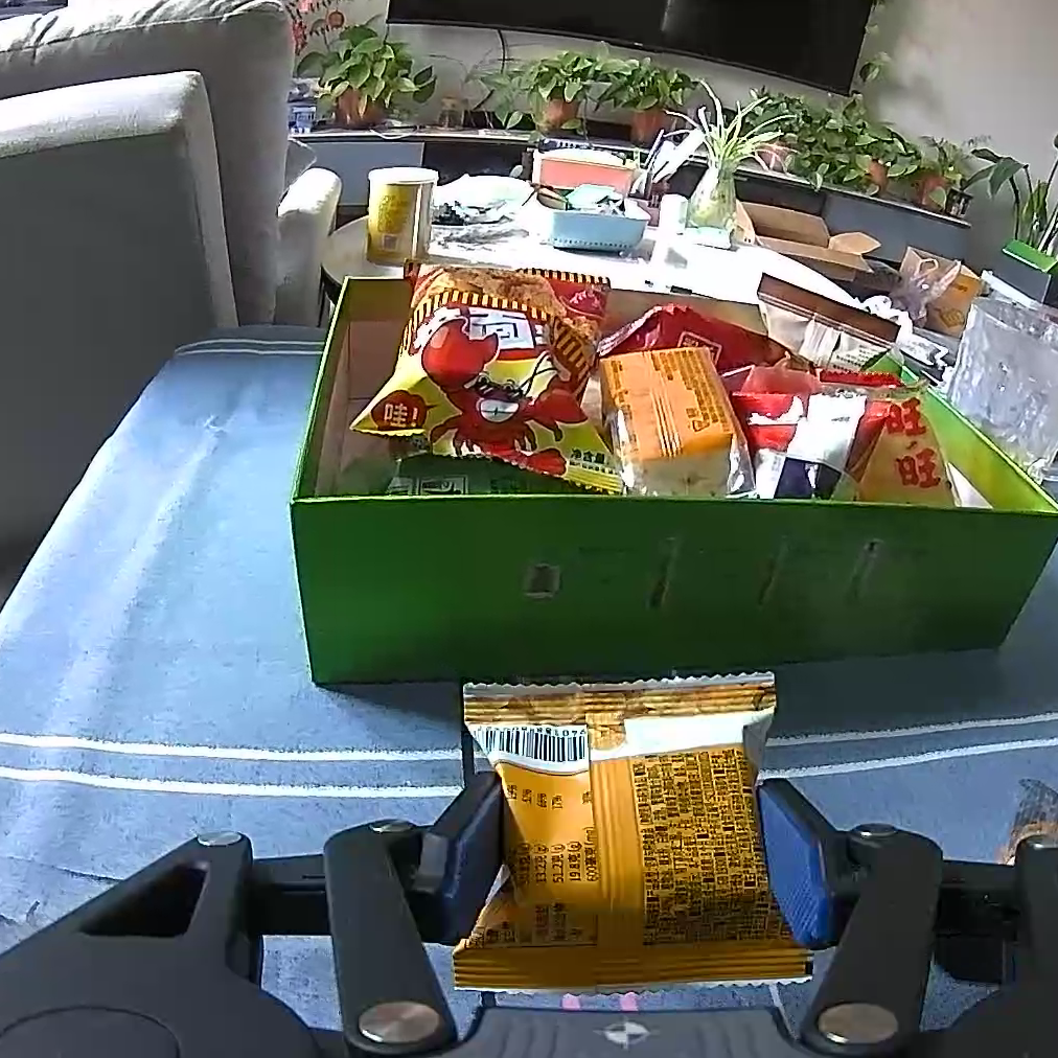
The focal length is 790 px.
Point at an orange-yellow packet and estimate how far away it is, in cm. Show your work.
Location: (675, 432)
Edge pixels: (611, 433), (735, 417)
Size in pixels = √((735 − 611)² + (433 − 417)²) = 125 px
Real size ≈ 4.4 cm
Depth = focal length × real size / size in pixels = 790 × 4.4 / 125 = 27.8 cm
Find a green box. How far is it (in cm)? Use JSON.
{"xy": [414, 588], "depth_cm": 22.5}
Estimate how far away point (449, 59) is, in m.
2.000
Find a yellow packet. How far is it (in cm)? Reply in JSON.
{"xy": [635, 857], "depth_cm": 13.8}
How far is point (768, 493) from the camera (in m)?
0.258
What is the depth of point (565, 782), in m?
0.144
